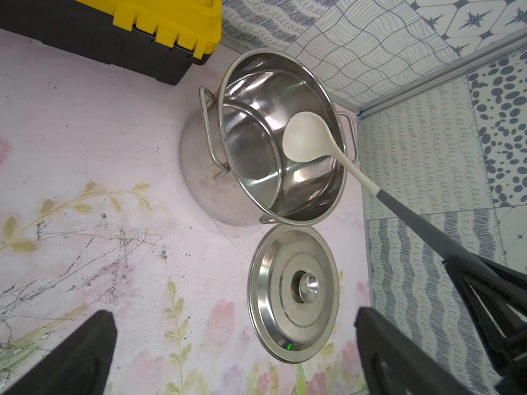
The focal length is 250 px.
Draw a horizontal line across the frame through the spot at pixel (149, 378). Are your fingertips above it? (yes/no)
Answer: yes
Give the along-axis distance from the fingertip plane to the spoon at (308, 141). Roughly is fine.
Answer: 30 centimeters
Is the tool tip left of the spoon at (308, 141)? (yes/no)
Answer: yes
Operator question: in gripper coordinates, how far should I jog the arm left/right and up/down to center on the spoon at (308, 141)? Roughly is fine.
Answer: right by 11 centimeters / down by 4 centimeters
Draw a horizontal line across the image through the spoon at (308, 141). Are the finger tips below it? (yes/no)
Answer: yes
